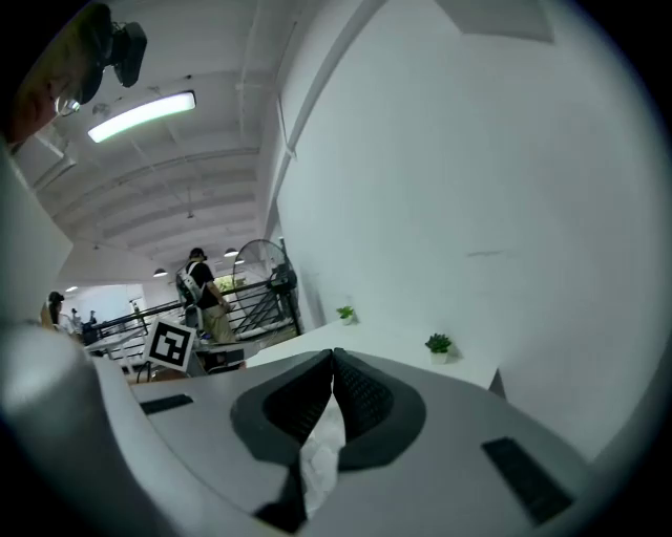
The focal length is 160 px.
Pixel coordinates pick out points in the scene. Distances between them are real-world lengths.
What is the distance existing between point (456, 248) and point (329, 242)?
700mm

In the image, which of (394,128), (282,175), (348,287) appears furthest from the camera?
(282,175)

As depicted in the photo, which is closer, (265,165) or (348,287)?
(348,287)

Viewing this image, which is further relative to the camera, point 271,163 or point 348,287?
point 271,163

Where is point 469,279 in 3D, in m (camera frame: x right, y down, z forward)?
(0.334, 0.018, 0.330)

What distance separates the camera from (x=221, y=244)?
469.8 cm

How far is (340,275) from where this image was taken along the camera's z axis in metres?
0.90

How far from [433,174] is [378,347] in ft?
1.96

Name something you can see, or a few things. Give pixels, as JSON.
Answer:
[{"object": "crinkled white wet wipe", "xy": [317, 453]}]

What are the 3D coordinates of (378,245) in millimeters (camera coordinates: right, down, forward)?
(161, -101, 595)

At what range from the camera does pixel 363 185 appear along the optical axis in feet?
1.90

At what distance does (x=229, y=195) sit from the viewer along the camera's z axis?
3.56 meters

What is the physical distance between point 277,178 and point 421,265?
169.5cm

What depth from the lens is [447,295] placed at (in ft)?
1.28

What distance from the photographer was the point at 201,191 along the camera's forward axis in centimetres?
282.3

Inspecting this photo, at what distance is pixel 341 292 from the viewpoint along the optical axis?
93.8cm

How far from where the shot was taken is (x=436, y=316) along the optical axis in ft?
1.42

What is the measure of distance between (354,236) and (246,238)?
5.54 metres
